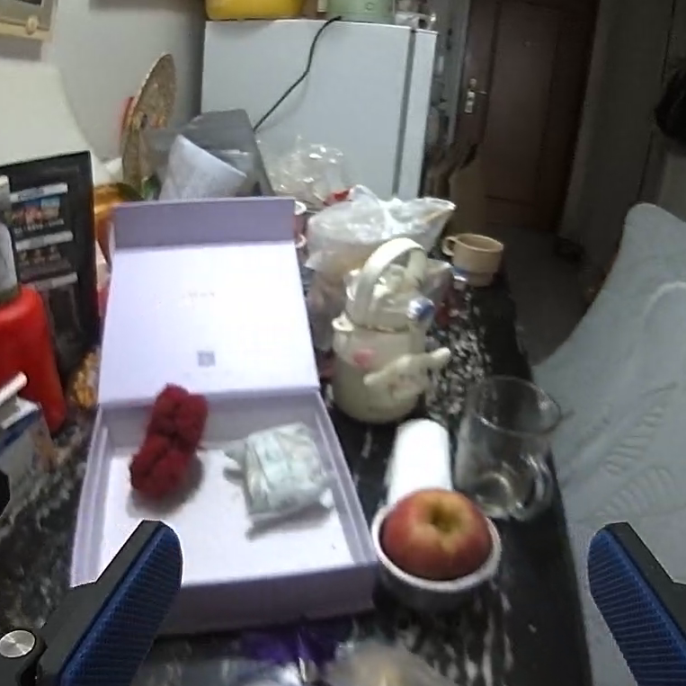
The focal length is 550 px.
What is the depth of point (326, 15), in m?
1.04
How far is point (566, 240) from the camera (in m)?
3.73
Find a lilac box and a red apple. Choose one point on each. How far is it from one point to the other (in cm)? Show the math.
Lilac box: pixel (204, 301), depth ≈ 58.4 cm
Red apple: pixel (433, 532), depth ≈ 37.5 cm
Difference across the image ≈ 30.0 cm
Depth difference = 58.4 − 37.5 = 20.9 cm
Straight-line distance = √(difference across the image² + depth difference²) = √(30.0² + 20.9²) = 36.6 cm
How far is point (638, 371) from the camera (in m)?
0.60
